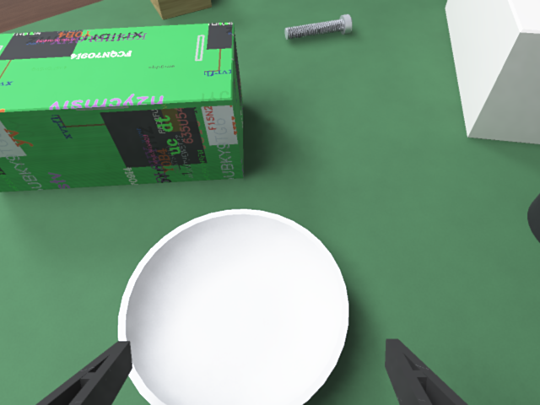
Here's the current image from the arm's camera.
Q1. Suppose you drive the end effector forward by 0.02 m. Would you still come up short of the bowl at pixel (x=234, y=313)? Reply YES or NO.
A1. YES

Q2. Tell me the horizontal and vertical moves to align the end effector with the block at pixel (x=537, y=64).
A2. 0.148 m right and 0.108 m up

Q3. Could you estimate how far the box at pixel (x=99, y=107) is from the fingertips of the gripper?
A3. 0.143 m

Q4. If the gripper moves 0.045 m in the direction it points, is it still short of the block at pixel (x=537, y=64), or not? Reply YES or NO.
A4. YES

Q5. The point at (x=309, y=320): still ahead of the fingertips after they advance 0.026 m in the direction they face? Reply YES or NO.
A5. YES

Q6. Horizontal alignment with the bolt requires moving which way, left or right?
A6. Right

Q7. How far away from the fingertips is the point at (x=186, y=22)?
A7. 0.326 m

